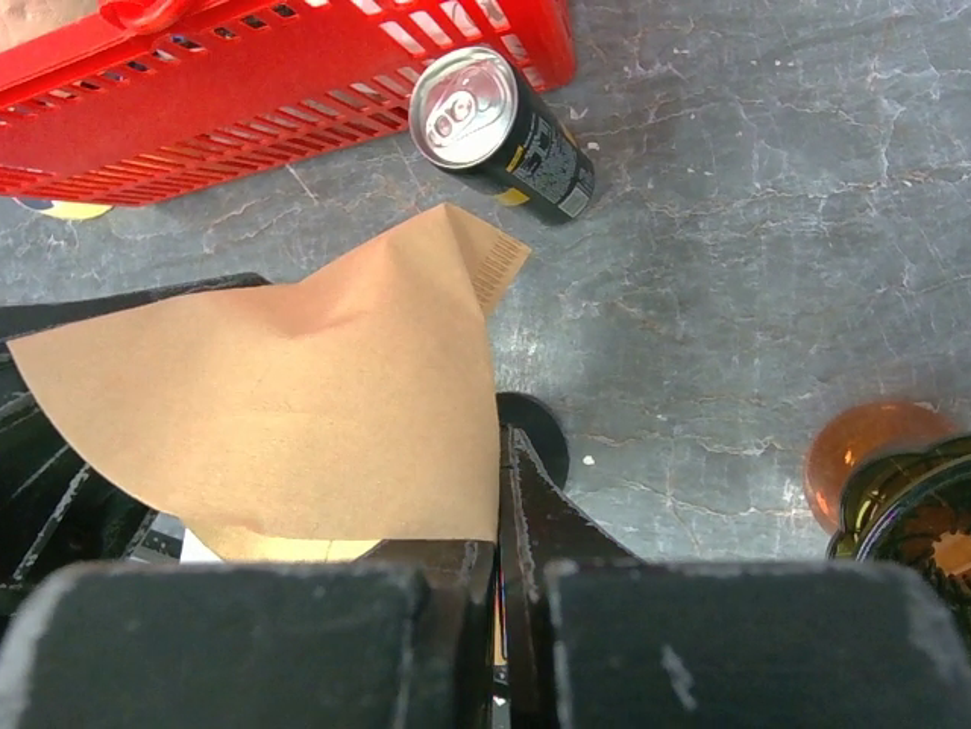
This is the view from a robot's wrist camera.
width of the can in scene (inches): 2
Euclidean distance the can seen at <486, 132> to the brown paper filter seen at <281, 409> (inches): 8
nearer the camera, the brown paper filter seen at <281, 409> or the basket: brown paper filter
viewer distance to the can (inches): 11
